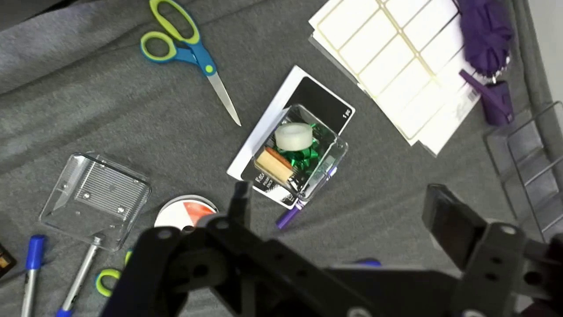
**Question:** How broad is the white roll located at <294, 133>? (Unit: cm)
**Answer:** ~5.1cm

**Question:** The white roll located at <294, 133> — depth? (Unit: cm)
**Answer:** ~44.1cm

